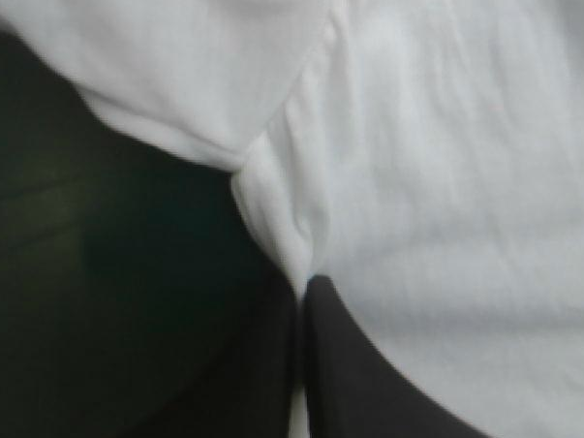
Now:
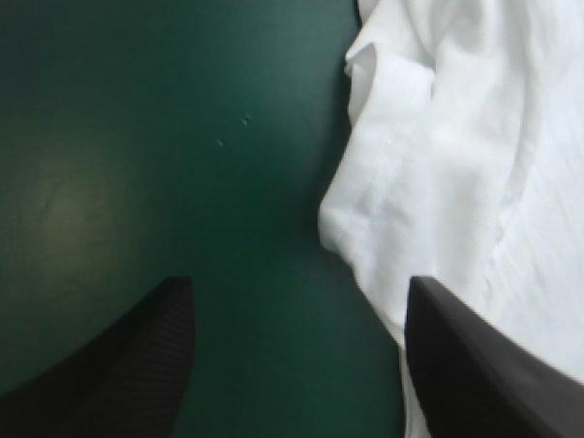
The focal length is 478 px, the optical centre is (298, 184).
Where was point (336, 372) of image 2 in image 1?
out of view
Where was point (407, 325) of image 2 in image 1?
on the gripper
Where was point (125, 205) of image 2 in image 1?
out of view
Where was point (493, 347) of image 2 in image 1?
on the gripper
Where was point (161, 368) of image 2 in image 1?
on the gripper
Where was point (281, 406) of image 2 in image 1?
out of view
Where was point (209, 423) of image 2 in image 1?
out of view
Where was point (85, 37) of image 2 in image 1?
out of view
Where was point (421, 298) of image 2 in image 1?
on the gripper
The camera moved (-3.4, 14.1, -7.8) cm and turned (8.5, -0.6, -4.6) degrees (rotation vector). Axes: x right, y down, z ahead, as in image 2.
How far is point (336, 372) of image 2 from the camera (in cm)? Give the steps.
Match in image 1: out of view, so can't triangulate
Estimated depth ~ 20.6 cm
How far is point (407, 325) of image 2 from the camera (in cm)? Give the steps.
Match in image 1: it moves with the camera, so can't triangulate
Estimated depth ~ 11.7 cm
